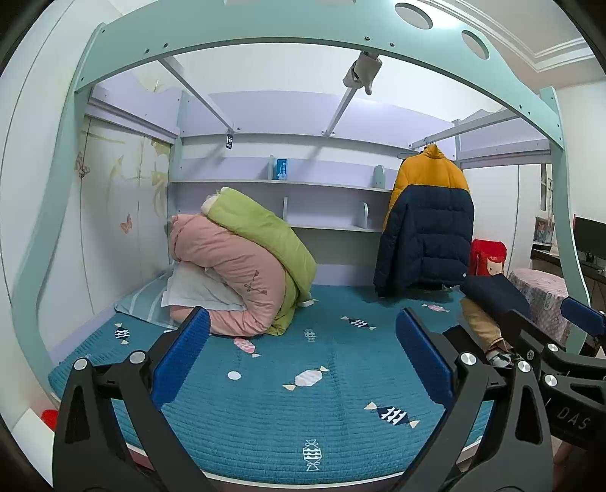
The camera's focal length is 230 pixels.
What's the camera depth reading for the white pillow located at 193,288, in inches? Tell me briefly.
That's 33.5 inches.
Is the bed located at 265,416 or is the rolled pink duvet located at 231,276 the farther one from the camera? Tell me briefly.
The farther one is the rolled pink duvet.
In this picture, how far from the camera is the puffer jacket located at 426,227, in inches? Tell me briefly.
Estimated at 43.4 inches.
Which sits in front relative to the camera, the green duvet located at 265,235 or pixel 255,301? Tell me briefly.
That's pixel 255,301.
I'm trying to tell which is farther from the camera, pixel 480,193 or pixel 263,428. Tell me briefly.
That would be pixel 480,193.
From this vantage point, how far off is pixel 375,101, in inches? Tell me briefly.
Somewhere near 49.2 inches.
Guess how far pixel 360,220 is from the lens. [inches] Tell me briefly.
About 53.1 inches from the camera.
